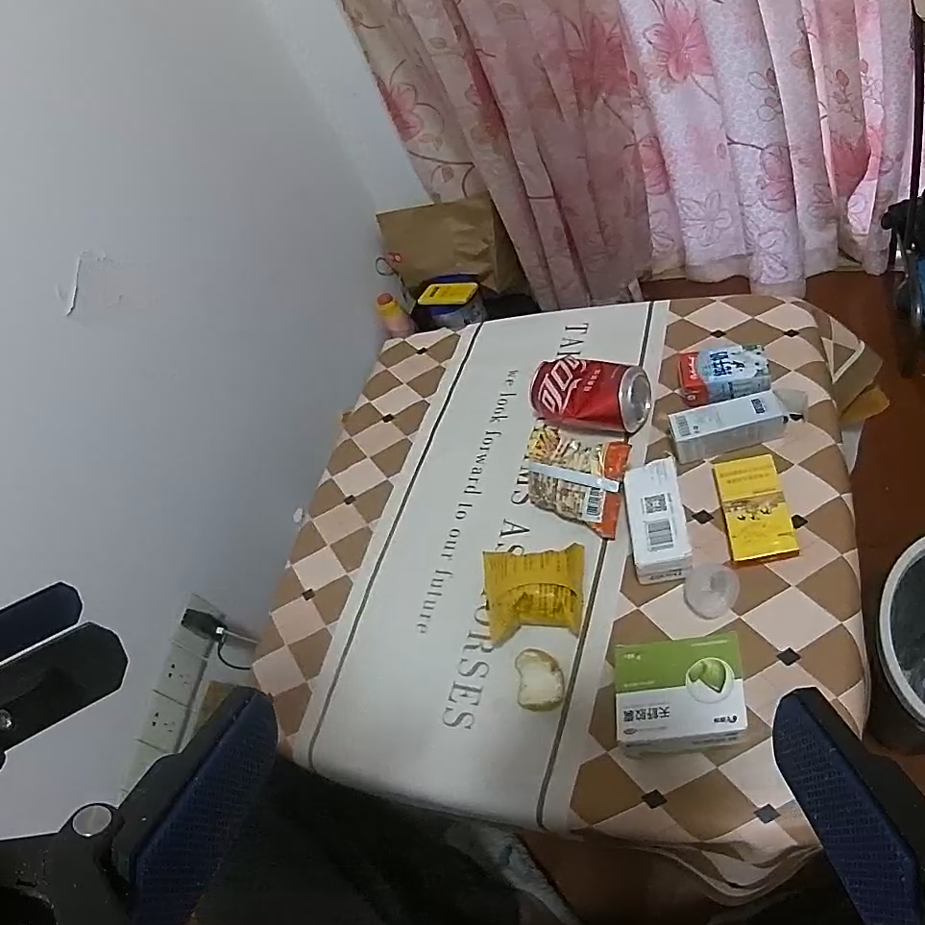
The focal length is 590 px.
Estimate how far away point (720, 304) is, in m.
0.628
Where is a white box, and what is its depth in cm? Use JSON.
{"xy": [655, 513], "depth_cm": 46.8}
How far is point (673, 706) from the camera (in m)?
0.358
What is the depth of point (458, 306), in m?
1.272
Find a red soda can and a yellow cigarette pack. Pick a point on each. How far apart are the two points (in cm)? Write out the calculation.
Red soda can: at (575, 391), depth ≈ 55.7 cm
Yellow cigarette pack: at (757, 513), depth ≈ 46.2 cm
Offset across the image ≈ 18.5 cm
Depth offset = 55.7 - 46.2 = 9.5 cm
Straight-line distance = sqrt(offset across the image^2 + depth offset^2) = sqrt(18.5^2 + 9.5^2) = 20.8 cm
